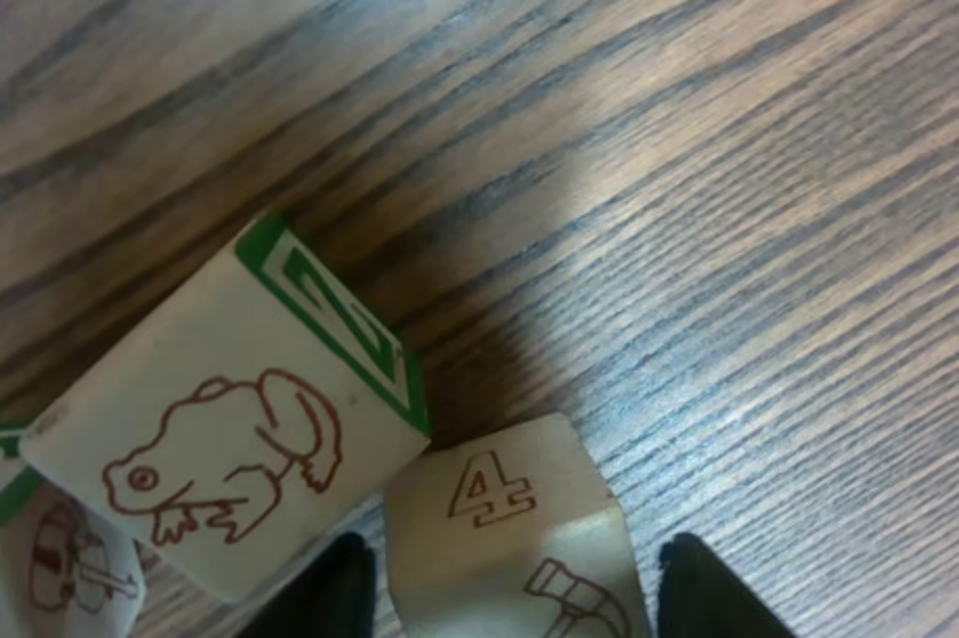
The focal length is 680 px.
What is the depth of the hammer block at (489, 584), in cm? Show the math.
Physical size ≈ 3.0 cm
Endpoints: (399, 616), (628, 537)
Apparent size = √((628 − 399)² + (616 − 537)²) = 242 px
Depth = focal length × physical size ÷ apparent size = 680 × 3.0 ÷ 242 = 8.4 cm
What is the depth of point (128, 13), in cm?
8.3
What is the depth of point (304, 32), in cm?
8.7
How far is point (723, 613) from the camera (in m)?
0.071
